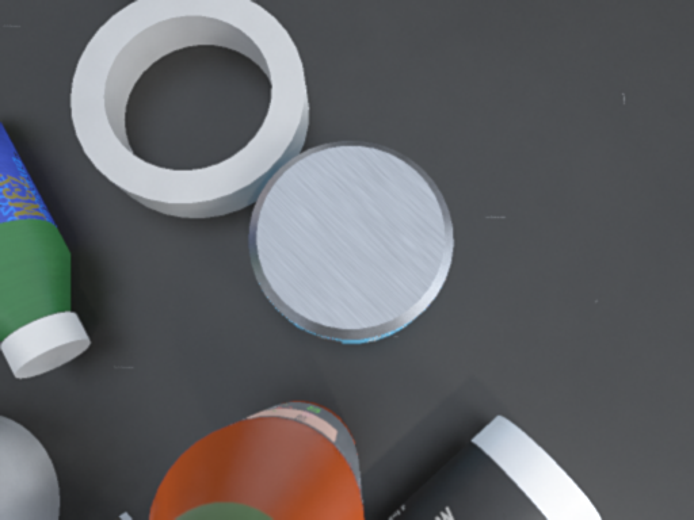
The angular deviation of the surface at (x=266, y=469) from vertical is 22 degrees.
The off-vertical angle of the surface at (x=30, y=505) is 6 degrees.
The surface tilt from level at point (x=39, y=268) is 56 degrees.
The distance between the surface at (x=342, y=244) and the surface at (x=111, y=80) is 13.5 centimetres.
